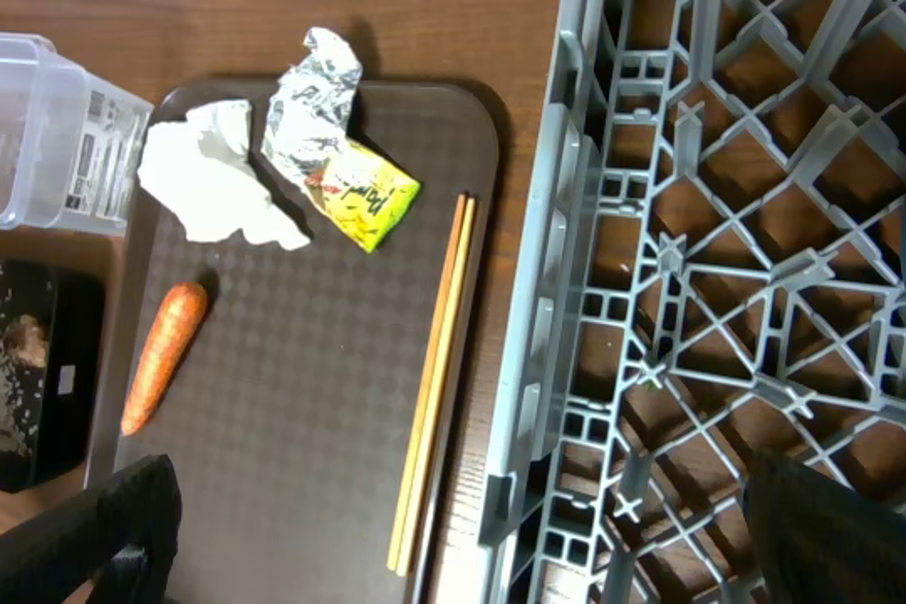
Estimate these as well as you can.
Horizontally in the frame, is the hand to the right or left of the carrot?
=> Right
Is the brown tray at (284, 418) located up or down from the carrot, as seen in the picture?
=> Down
As seen in the picture, which way should the gripper move horizontally to make room between itself and the brown tray at (284, 418)?
=> Right
